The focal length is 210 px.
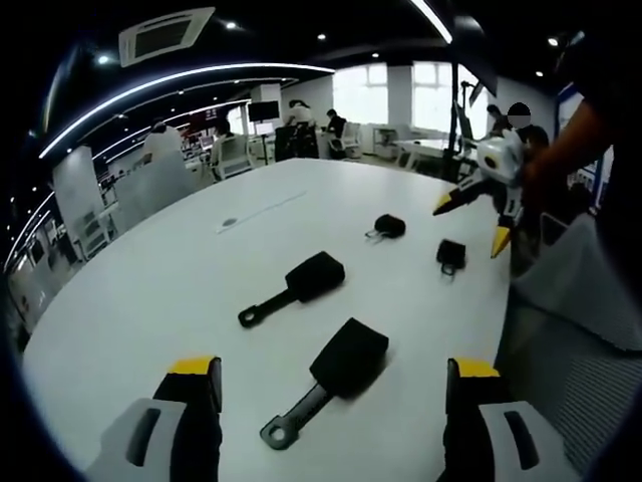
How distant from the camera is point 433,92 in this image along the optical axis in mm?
3043

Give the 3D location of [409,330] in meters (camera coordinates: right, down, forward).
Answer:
(0.094, 0.088, 0.230)

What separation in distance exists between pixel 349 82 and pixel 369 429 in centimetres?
608.5

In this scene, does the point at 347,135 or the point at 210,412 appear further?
the point at 347,135

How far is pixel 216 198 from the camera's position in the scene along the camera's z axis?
0.692 metres

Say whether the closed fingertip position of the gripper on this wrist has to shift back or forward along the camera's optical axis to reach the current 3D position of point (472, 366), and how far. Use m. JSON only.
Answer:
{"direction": "back", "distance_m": 0.038}

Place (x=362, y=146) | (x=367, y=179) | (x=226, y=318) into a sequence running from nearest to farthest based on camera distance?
(x=226, y=318) → (x=367, y=179) → (x=362, y=146)

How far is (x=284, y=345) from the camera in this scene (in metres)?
0.227

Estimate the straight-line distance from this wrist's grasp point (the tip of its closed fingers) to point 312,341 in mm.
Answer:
124

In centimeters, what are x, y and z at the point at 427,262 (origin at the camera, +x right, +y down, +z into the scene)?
(16.2, 1.0, 32.8)

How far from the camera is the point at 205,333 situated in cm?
23.7

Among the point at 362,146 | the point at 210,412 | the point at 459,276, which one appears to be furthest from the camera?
the point at 362,146

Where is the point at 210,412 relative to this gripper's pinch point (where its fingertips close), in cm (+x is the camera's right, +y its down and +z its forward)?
(-4.9, 0.0, -6.2)

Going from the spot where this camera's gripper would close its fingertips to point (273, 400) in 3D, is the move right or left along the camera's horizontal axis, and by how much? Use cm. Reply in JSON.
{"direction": "left", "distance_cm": 6.1}

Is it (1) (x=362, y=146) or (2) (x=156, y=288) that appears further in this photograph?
(1) (x=362, y=146)

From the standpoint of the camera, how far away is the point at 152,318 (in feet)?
0.828

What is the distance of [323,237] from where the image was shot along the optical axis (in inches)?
16.05

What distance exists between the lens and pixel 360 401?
0.171m

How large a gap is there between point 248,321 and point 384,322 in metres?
0.171

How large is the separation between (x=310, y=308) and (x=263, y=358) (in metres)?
0.090

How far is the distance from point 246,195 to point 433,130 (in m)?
4.510

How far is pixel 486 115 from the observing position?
2.472 m

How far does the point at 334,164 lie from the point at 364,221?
0.605 meters

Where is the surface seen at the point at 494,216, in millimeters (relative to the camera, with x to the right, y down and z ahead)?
(458, -113, 460)

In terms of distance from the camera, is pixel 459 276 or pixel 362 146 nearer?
pixel 459 276

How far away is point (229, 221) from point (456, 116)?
1002 mm

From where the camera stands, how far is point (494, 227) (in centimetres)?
41.2
